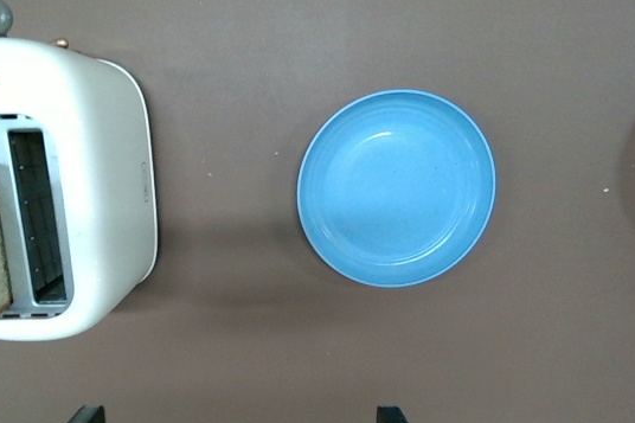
Would it be wrong to say the toaster is in the right half of the picture?
Answer:
yes
If this photo were cut into a left photo and a right photo, which one, left or right, would the toaster mostly fit into?
Answer:
left
